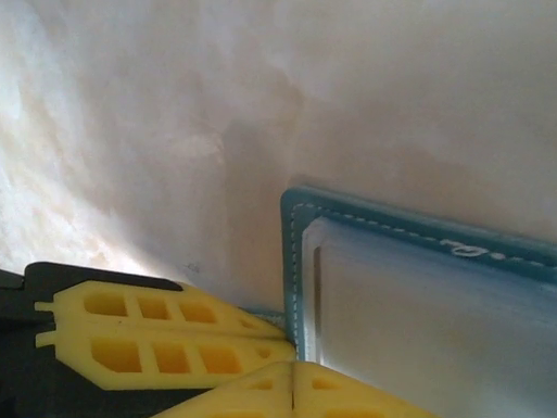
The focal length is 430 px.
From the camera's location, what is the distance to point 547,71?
0.062 meters

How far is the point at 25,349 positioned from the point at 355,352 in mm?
69

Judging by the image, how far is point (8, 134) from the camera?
0.664 feet

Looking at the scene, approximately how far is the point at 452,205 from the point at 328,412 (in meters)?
0.043

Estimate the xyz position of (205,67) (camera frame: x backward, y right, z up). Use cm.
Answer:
(-10.6, -1.8, 3.5)

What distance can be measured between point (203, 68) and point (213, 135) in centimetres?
1.7

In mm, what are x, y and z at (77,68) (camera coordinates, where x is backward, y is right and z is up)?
(-143, -66, 46)

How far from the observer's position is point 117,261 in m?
0.179

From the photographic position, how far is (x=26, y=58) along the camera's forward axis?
0.534 feet

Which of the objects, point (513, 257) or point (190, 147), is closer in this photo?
point (513, 257)

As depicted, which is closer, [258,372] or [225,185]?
[258,372]

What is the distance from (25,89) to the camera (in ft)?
0.569

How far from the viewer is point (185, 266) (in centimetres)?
14.7

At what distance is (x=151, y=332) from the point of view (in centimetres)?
9.8

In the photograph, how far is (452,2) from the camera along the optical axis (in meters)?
0.067

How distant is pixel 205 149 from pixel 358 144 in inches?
1.87

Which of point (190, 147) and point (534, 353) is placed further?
point (190, 147)

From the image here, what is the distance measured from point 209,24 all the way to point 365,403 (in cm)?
8.7

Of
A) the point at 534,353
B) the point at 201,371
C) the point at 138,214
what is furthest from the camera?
the point at 138,214

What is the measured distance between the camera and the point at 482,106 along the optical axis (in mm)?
70

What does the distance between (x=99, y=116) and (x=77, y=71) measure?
16mm

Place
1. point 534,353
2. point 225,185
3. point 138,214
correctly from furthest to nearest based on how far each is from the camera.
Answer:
1. point 138,214
2. point 225,185
3. point 534,353

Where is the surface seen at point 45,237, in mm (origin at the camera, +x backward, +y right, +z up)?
(-223, -121, -15)
